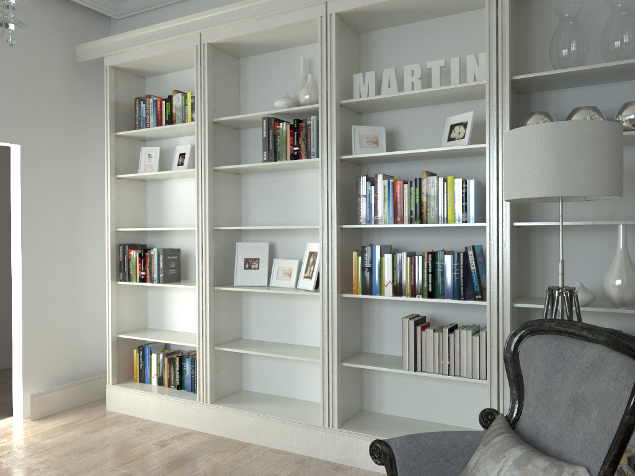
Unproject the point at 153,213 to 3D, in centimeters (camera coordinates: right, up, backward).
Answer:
(-134, 20, -448)

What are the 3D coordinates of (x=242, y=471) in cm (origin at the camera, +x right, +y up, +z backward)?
(-42, -132, -310)

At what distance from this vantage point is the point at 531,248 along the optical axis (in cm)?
303

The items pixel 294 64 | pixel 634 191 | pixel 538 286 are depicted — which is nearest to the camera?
pixel 634 191

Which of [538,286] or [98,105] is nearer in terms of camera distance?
[538,286]

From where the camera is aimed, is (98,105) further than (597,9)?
Yes

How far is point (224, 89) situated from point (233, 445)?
2401 millimetres

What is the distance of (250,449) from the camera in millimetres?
3431

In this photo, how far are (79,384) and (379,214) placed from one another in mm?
2819

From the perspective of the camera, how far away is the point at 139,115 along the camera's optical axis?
168 inches

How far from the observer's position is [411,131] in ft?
11.1

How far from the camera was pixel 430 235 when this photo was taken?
10.9ft

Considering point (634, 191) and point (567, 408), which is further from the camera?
point (634, 191)

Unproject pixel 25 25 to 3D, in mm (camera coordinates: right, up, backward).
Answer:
(-1056, 771, -1990)

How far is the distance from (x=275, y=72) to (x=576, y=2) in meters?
1.95

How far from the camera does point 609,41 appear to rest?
265 centimetres

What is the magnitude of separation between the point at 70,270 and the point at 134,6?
2.21 m

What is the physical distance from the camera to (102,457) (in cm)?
331

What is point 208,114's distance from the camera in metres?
3.69

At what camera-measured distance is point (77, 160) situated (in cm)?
441

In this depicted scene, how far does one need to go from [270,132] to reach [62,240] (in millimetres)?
1994

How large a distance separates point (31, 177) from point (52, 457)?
1.99m

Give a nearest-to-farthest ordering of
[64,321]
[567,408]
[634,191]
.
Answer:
1. [567,408]
2. [634,191]
3. [64,321]
